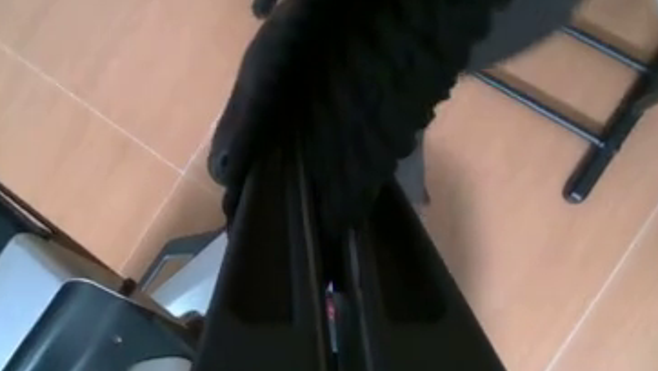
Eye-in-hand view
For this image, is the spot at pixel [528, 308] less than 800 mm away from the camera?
No
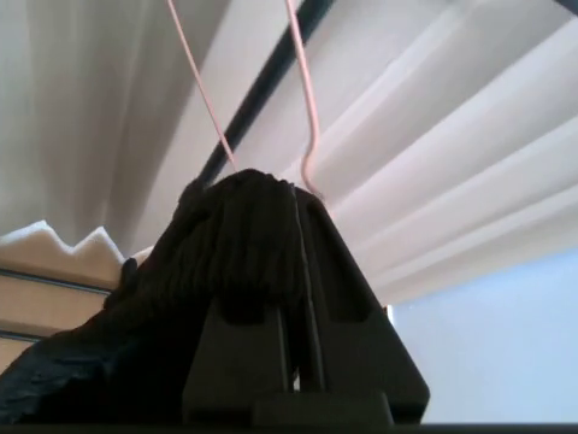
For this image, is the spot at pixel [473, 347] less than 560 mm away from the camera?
No
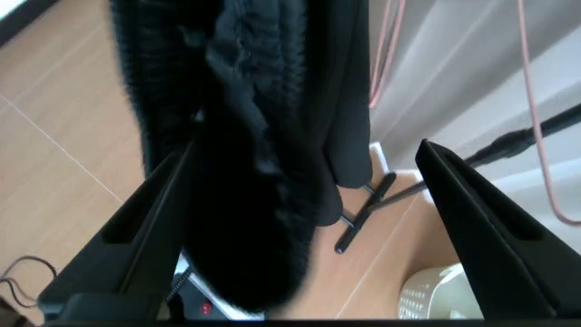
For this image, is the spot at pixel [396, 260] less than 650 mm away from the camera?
No
